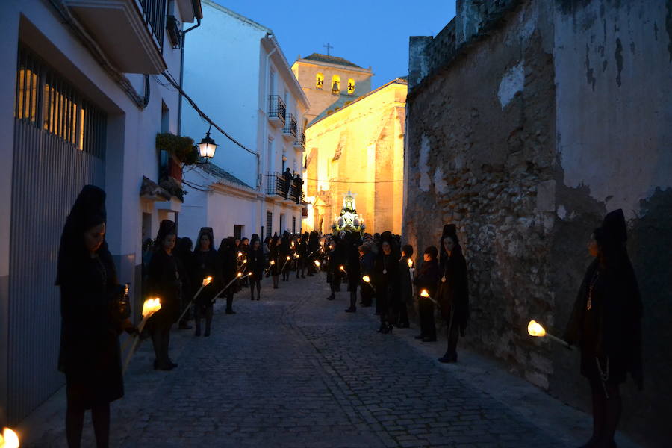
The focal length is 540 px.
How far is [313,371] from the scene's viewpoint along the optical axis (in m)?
6.85

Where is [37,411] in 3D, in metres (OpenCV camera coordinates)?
(-2.81, 1.77, 5.07)

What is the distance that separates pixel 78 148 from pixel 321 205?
138ft

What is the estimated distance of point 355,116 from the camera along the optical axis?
47.2m

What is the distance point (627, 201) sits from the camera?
4699 mm

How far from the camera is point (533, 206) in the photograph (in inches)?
248

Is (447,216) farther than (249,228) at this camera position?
No

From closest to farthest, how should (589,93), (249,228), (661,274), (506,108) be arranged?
1. (661,274)
2. (589,93)
3. (506,108)
4. (249,228)

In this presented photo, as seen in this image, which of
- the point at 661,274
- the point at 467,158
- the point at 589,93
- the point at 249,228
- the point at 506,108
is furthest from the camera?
the point at 249,228

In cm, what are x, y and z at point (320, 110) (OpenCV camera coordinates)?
(-173, -1276, 6075)

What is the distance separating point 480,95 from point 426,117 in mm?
2558

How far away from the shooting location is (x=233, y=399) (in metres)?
5.58

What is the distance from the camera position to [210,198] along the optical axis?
1792 cm

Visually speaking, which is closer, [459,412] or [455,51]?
[459,412]

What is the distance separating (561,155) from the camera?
18.6 feet

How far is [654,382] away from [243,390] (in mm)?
3961

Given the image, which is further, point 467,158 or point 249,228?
point 249,228

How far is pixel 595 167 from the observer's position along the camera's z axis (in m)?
5.13

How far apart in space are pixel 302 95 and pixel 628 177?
28324 mm

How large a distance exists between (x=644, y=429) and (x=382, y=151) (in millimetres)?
39157

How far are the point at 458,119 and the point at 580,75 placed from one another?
3.38 meters

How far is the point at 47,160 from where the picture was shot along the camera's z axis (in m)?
5.43

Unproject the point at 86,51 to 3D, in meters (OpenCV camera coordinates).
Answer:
(-2.74, -1.89, 5.92)
